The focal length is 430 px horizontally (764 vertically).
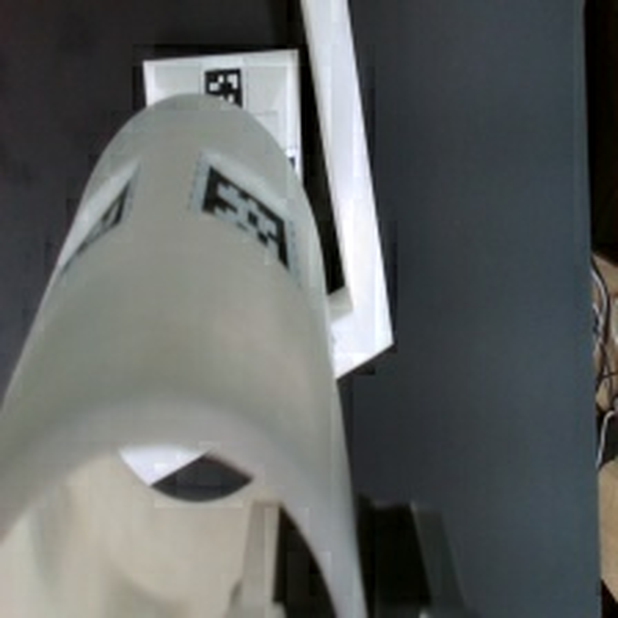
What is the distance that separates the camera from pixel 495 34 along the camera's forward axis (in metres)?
0.270

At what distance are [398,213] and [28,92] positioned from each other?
220 millimetres

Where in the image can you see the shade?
[194, 360]

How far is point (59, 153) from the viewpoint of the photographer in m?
0.251

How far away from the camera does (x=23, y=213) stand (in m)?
0.254

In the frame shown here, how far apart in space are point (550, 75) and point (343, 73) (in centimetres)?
14.2

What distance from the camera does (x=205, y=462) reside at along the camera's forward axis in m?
0.294

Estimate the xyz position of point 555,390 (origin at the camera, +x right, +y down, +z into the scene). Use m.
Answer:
(0.175, 0.035, 0.316)

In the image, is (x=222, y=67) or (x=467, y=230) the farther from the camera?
(x=467, y=230)

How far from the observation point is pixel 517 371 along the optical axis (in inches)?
12.17

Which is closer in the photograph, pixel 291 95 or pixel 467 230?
pixel 291 95

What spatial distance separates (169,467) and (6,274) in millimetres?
115

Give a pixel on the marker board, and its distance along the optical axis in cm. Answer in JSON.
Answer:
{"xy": [235, 84], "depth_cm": 24.3}

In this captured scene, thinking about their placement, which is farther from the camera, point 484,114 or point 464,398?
point 464,398

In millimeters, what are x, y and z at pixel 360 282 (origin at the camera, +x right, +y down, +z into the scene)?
(27, -7, 254)

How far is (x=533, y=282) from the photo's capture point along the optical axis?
0.300m

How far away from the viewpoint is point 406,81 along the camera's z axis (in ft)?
0.878

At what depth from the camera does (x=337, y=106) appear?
0.236 m

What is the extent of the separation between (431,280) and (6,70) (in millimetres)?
261
